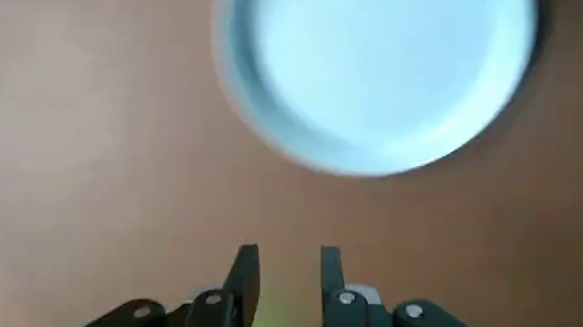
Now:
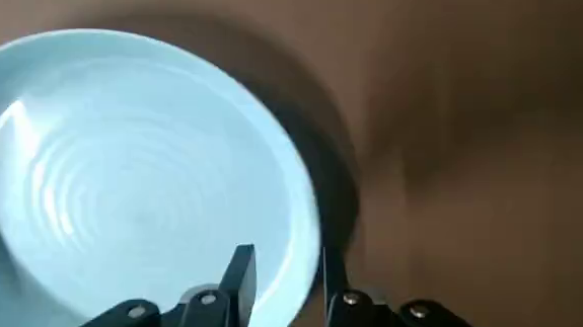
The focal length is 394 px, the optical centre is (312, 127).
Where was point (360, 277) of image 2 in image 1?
[534, 98]
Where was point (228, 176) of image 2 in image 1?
[441, 11]
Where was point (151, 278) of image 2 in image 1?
[364, 100]
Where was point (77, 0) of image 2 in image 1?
out of view
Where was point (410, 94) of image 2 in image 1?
out of view
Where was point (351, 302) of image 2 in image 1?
on the gripper
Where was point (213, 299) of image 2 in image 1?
on the gripper
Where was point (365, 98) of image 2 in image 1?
out of view
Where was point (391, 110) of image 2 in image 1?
out of view
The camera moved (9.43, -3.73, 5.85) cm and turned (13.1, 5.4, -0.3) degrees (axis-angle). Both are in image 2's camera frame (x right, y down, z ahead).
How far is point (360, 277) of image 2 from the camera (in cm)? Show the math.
Match in image 1: (534, 98)
Lens distortion: small
Corrected for the turn = (534, 98) rotated by (-13.1, -5.4, 0.3) degrees = (489, 189)
Disparity in x = 489 - 360 = 129 px
Pixels from centre = 489 - 312 = 177 px
Depth = (focal length · move right - pixels from centre · move ahead) / disparity = (394 · 9.43 - 177 · 5.85) / 129 = (3715.42 - 1035.45) / 129 = 2679.97 / 129 = 20.8 cm
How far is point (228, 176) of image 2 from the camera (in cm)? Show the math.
Match in image 1: (441, 11)
Lens distortion: small
Corrected for the turn = (441, 11) rotated by (-13.1, -5.4, 0.3) degrees = (397, 107)
Disparity in x = 397 - 228 = 169 px
Pixels from centre = 397 - 312 = 85 px
Depth = (focal length · move right - pixels from centre · move ahead) / disparity = (394 · 9.43 - 85 · 5.85) / 169 = (3715.42 - 497.25) / 169 = 3218.17 / 169 = 19.0 cm
